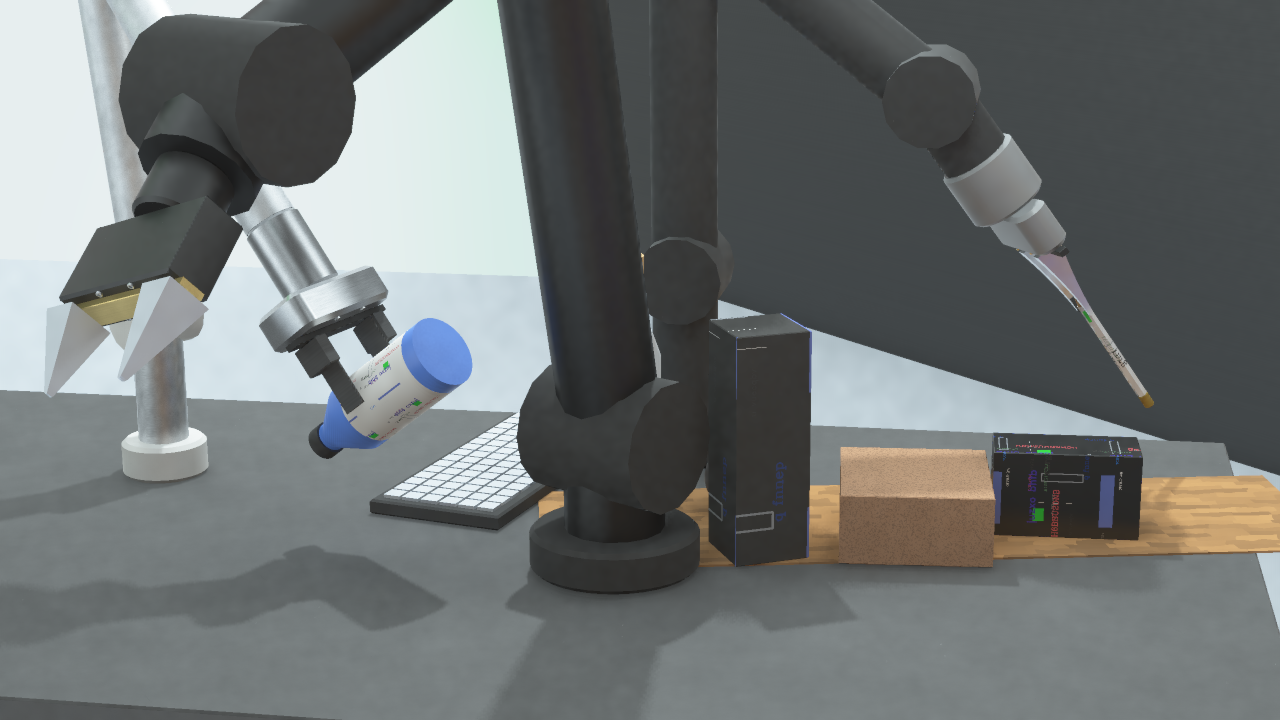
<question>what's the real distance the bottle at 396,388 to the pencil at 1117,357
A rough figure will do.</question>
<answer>~2 feet.</answer>
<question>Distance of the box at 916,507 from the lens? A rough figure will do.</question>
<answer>~6 feet.</answer>
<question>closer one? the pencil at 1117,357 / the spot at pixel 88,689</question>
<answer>The spot at pixel 88,689.</answer>
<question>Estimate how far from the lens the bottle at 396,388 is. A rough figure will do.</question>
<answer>~6 feet.</answer>
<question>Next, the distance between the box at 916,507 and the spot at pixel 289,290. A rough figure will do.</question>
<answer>~2 feet.</answer>
